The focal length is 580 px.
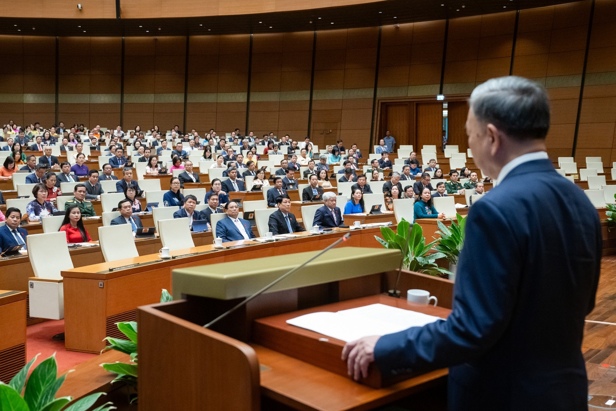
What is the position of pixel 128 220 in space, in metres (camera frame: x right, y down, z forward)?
(-1.86, 0.16, 5.95)

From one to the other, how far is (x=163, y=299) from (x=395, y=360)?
1.18 meters

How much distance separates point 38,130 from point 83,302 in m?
11.6

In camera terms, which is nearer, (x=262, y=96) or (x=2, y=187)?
(x=2, y=187)

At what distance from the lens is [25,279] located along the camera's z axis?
4.56 m

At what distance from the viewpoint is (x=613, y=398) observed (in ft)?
10.3

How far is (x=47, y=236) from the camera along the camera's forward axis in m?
4.50

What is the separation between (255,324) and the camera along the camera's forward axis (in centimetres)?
131

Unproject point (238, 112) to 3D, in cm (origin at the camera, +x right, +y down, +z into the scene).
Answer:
(-210, -281, 1756)

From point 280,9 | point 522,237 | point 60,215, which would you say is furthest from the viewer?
point 280,9

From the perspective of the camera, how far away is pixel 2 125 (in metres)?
17.6

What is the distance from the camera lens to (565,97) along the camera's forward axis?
541 inches

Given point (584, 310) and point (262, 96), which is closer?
point (584, 310)

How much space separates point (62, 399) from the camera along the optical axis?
1.39m

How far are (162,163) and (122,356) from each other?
8.93 metres

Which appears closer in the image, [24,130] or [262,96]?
[24,130]

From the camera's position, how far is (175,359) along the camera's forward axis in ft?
3.90

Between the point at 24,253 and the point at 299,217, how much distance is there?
441 centimetres

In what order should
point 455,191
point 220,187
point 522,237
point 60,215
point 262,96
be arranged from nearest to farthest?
point 522,237 → point 60,215 → point 220,187 → point 455,191 → point 262,96

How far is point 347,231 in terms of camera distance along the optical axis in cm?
605

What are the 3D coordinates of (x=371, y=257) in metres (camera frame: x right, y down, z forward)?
(0.16, 0.13, 1.47)

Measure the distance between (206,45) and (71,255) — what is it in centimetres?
1367

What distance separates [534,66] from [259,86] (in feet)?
24.7
